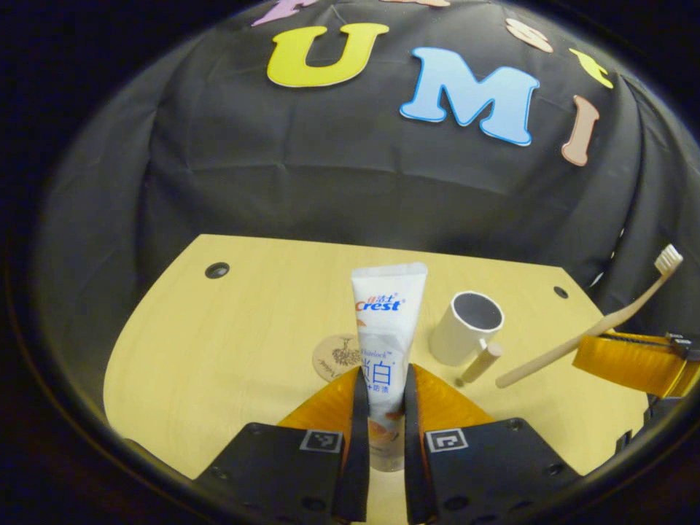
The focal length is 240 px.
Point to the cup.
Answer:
[466,328]

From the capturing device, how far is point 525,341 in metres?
0.34

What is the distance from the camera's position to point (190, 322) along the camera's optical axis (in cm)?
34.6

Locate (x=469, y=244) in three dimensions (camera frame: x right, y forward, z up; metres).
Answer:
(0.356, 0.635, 0.064)

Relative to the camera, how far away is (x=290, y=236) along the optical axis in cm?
71.4

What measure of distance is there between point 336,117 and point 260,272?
0.47 meters

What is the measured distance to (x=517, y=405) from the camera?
22.8cm

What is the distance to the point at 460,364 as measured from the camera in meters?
0.29

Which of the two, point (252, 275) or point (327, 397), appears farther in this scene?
point (252, 275)

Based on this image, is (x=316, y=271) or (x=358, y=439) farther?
(x=316, y=271)

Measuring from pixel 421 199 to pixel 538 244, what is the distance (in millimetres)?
421

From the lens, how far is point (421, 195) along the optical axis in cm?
59.5

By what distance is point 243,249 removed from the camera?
559mm

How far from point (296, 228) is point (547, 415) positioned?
2.670 ft

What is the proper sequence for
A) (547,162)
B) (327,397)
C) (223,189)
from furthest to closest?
1. (223,189)
2. (547,162)
3. (327,397)

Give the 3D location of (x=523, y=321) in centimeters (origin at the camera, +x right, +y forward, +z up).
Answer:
(36.6, 38.3, -14.4)

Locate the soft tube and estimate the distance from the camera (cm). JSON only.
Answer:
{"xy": [386, 343], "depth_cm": 10.2}

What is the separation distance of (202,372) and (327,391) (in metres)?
0.30

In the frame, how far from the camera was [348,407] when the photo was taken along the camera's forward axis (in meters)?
0.09
